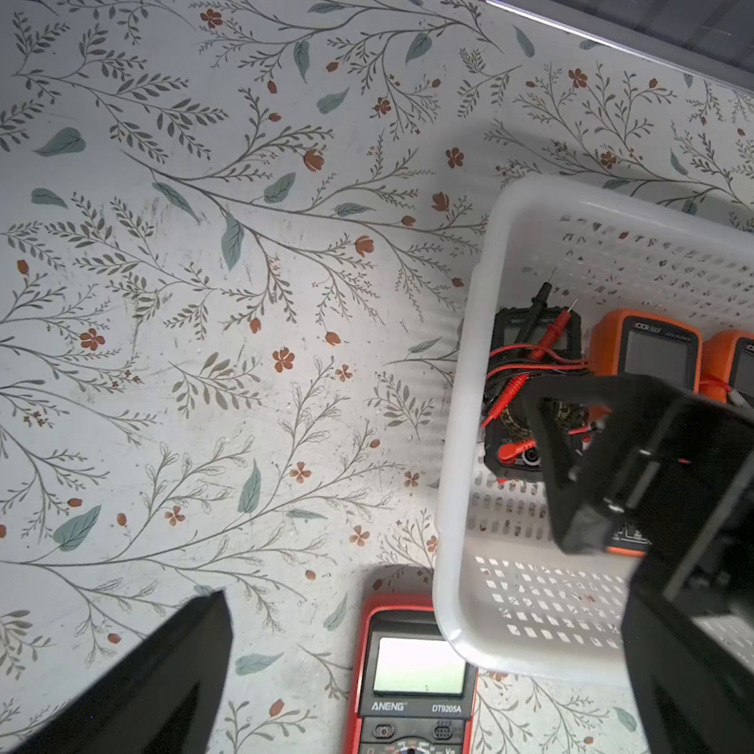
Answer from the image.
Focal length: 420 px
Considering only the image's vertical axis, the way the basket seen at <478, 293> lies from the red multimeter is up.
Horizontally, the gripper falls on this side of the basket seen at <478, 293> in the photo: left
